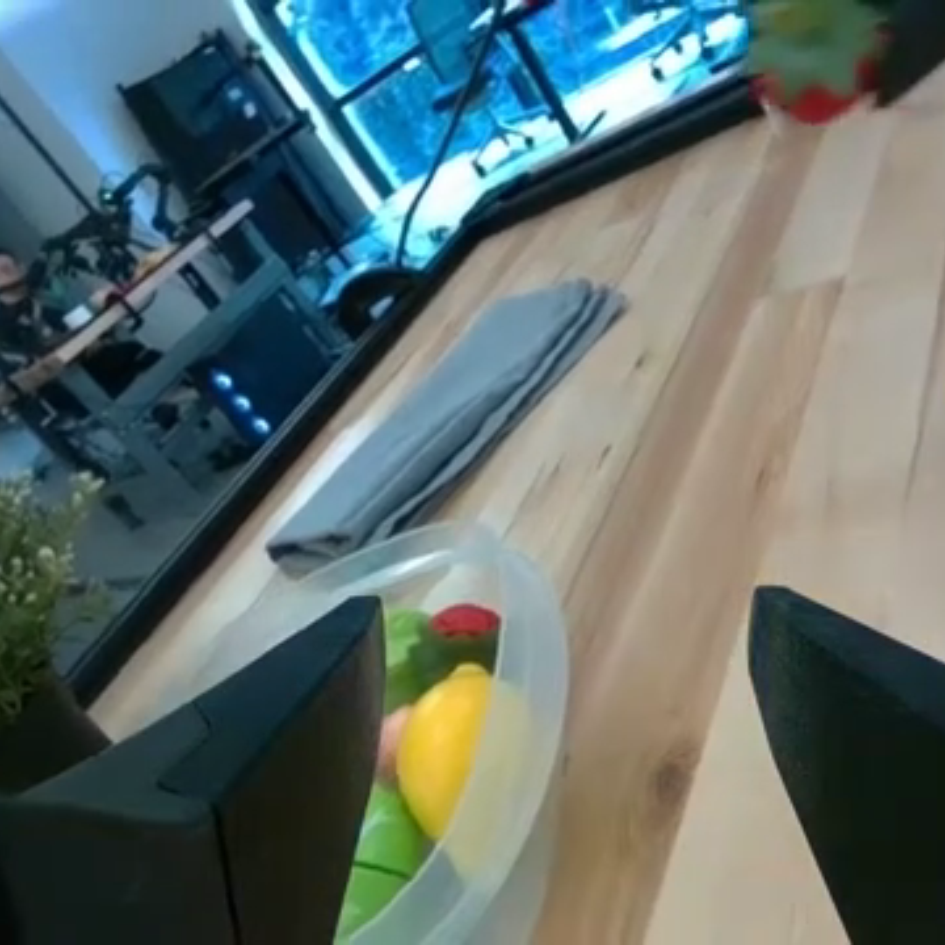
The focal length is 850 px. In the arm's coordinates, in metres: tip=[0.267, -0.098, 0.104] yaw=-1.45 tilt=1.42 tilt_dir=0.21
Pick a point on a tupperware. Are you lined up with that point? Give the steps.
Tupperware: pixel (452, 710)
Where the gripper would land if lowered vertically: below the image
Gap right in the image ≈ -0.071 m
Gap up in the image ≈ 0.093 m
Image right, in the arm's axes = (cos(yaw), sin(yaw)) = (cos(-1.45), sin(-1.45)) = (0.121, -0.993)
Image up, in the arm's axes = (-sin(yaw), cos(yaw)) = (0.993, 0.121)
Move = gap right · image right + gap up · image up = -0.071 · (0.121, -0.993) + 0.093 · (0.993, 0.121) = (0.084, 0.082) m
Target = tip + move = (0.267, -0.098) + (0.084, 0.082) = (0.351, -0.016) m
Length of the move = √(0.084² + 0.082²) = 0.117 m
Lined up (within 0.02 m)? 0.117 ≥ 0.02, so no
